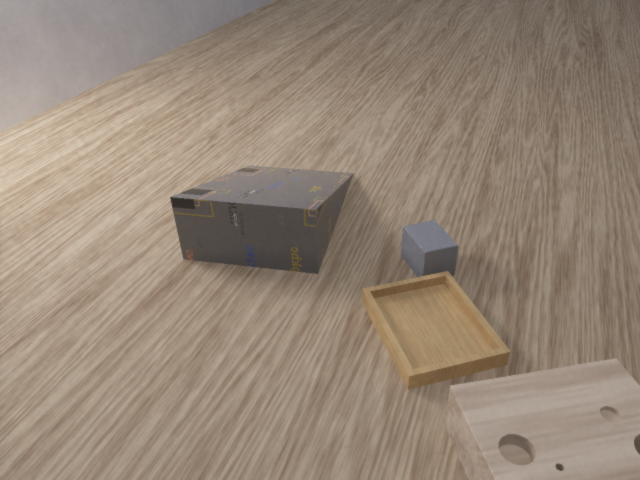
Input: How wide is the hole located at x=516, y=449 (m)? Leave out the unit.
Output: 0.018
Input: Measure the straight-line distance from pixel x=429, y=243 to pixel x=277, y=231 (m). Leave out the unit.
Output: 0.121
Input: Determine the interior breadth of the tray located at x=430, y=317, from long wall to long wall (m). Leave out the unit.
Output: 0.062
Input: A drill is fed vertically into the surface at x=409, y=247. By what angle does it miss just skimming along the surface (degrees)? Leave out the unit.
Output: 0
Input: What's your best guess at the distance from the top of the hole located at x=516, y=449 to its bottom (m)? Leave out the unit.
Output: 0.009
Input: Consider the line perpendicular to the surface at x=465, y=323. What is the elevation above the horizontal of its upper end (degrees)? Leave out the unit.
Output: 89
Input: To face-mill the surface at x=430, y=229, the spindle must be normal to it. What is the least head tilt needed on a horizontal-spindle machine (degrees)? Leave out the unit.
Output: 90
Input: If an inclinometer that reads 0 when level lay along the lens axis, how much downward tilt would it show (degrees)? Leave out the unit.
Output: 34
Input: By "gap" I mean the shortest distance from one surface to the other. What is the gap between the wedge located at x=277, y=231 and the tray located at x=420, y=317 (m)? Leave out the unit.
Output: 0.049
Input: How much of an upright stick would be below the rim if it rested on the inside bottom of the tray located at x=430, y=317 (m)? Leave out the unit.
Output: 0.008
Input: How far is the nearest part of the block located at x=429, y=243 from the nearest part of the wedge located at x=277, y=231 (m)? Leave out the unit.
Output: 0.065
